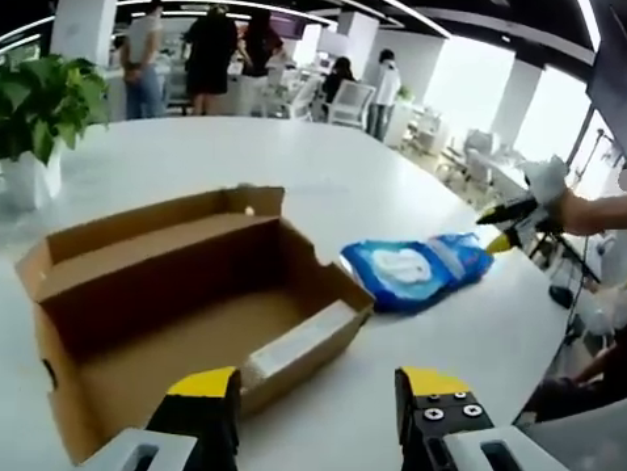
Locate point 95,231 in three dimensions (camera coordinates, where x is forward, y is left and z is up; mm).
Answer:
(289, 296, 9)

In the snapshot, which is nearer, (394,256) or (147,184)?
(394,256)

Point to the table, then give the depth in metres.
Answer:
(323,185), 0.631 metres

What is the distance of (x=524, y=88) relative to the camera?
3.286 meters

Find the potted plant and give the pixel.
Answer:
[22, 112]

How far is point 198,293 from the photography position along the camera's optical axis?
0.294 meters

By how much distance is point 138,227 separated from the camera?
336 millimetres

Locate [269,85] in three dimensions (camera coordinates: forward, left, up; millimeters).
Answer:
(2682, 484, 1632)

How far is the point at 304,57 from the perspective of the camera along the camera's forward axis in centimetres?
375.4

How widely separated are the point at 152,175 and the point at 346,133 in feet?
2.757

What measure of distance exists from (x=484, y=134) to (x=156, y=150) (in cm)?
433.1

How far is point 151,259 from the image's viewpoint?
0.748ft

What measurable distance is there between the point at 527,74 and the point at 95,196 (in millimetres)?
5718

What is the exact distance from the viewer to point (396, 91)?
309.5 cm

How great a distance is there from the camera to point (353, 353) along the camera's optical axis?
0.978 ft

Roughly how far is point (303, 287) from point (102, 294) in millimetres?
223

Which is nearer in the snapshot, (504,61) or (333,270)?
(333,270)

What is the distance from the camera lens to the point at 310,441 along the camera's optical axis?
0.674 feet

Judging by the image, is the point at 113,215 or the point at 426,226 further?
the point at 426,226
